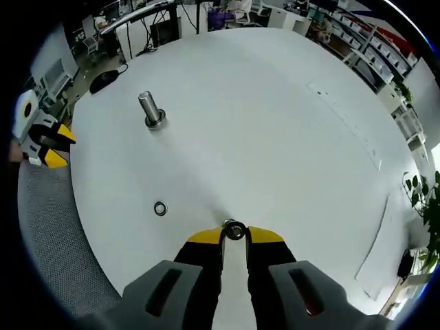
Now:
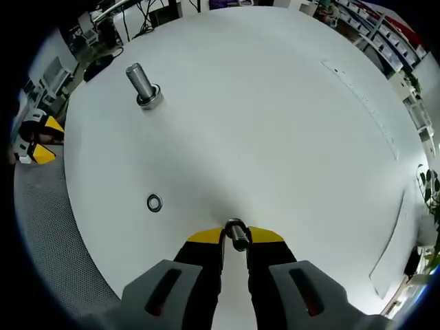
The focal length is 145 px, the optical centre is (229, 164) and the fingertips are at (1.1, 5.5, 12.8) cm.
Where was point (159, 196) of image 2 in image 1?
[165, 203]
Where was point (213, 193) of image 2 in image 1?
[211, 200]
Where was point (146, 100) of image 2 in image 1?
[153, 123]
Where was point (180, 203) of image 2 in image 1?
[182, 208]
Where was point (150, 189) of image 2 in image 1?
[156, 197]
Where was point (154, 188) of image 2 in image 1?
[159, 195]
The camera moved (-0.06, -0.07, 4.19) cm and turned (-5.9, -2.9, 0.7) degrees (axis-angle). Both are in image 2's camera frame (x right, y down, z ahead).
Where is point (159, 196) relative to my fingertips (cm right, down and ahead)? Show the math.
Match in image 1: (165, 203)
Lens distortion: small
Without the rotation = (165, 203) rotated by (5.9, 2.9, -0.7) degrees = (175, 187)
Parallax in x = 175 - 159 = 16 px
Pixels from centre = 175 - 229 = -54 px
Depth = (focal length · move right - pixels from centre · move ahead) / parallax = (145 · (-0.06) - (-54) · 4.19) / 16 = (-8.7 - (-226.26)) / 16 = 217.56 / 16 = 13.6 cm
Right of the camera ≈ -7.2 cm
Down from the camera ≈ 3.3 cm
Offset = (right, down, depth) - fingertips = (-7.2, 3.3, 13.6) - (1.1, 5.5, 12.8) = (-8.3, -2.2, 0.8) cm
Between the fingers? no
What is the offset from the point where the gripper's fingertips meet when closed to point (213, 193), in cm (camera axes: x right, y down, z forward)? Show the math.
Match in image 1: (211, 200)
Lens distortion: small
Without the rotation = (211, 200) rotated by (5.9, 2.9, -0.7) degrees = (219, 185)
Parallax in y = 185 - 193 = -8 px, too small to triangulate
Depth ≈ 14.3 cm
Right of the camera = (x - centre x) · depth / focal length = (213 - 229) · 14.3 / 145 = -1.6 cm
Down from the camera = (y - centre y) · depth / focal length = (193 - 164) · 14.3 / 145 = 2.9 cm
Offset = (right, down, depth) - fingertips = (-1.6, 2.9, 14.3) - (1.1, 5.5, 12.8) = (-2.7, -2.6, 1.5) cm
Between the fingers? no
